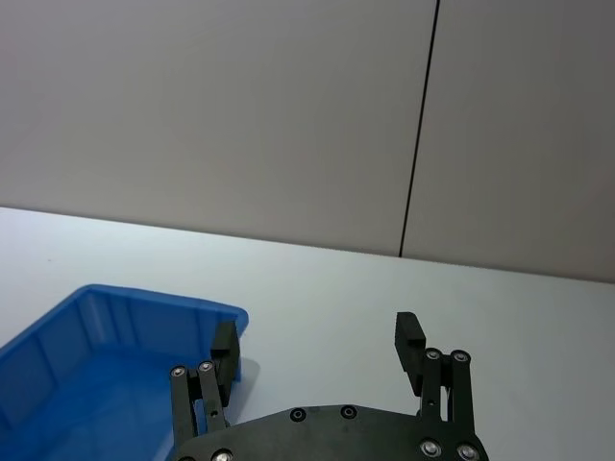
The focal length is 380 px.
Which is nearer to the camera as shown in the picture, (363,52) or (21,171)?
(363,52)

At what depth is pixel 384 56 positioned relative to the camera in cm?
47.1

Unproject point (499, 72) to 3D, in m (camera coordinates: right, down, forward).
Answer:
(0.231, -0.190, 0.448)

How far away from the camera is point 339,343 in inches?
16.47

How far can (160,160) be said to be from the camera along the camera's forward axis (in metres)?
0.599

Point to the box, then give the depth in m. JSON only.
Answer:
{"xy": [96, 327], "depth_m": 0.389}

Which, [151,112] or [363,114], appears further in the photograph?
[151,112]

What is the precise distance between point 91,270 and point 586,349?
0.624 metres

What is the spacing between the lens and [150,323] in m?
0.377

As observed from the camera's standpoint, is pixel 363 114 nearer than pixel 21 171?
Yes

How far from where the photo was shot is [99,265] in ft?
1.766

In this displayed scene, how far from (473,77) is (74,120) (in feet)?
1.929

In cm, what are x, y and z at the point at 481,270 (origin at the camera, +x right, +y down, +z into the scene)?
(25.7, 5.7, 55.0)

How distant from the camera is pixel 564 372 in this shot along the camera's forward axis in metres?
0.383

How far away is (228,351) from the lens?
15.0 centimetres

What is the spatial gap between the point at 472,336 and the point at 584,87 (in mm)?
314

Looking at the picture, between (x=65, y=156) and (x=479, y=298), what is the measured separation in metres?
0.680

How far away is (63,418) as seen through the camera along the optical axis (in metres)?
0.324
